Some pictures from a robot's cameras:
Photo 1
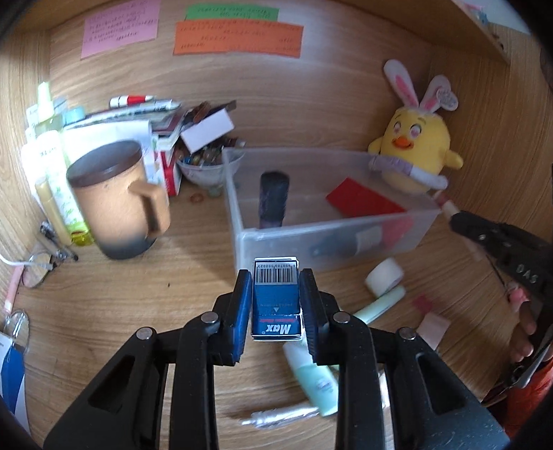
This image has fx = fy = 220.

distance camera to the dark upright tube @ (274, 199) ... 192 mm
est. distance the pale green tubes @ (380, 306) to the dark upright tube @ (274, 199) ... 145 mm
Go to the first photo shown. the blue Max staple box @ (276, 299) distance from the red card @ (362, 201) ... 240 mm
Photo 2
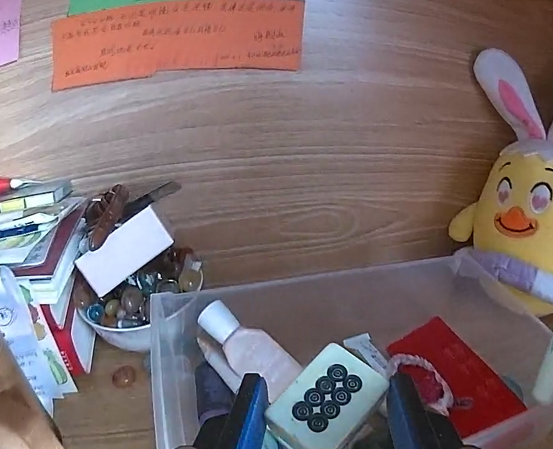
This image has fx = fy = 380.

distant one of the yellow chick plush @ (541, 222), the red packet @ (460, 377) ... the yellow chick plush
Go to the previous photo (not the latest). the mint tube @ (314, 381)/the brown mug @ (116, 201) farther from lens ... the brown mug
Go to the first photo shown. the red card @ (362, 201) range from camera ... 301 mm
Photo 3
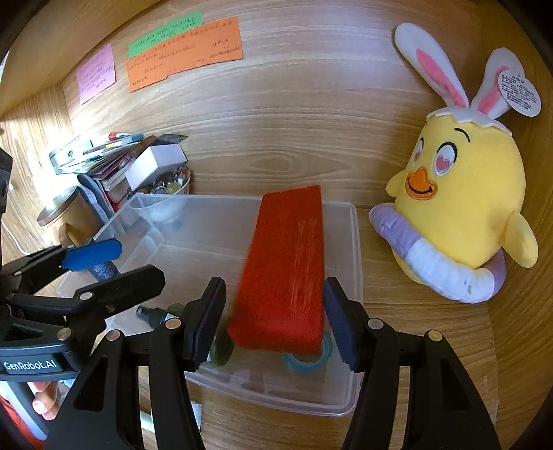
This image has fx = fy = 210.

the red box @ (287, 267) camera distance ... 129 mm
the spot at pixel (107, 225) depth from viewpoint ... 187 mm
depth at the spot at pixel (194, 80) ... 224 mm
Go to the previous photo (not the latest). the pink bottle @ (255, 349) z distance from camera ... 227 mm
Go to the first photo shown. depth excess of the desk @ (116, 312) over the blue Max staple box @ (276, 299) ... 51 mm
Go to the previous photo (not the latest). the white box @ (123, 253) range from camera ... 263 mm
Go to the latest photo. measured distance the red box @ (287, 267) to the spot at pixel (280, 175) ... 193 mm
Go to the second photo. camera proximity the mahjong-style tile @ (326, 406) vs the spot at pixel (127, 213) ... the mahjong-style tile @ (326, 406)
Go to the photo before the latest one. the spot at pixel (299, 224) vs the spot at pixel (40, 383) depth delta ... 144 mm
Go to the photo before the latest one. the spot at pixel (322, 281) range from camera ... 269 mm
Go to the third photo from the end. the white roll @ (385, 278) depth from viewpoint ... 192 mm
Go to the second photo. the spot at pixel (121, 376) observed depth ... 267 mm
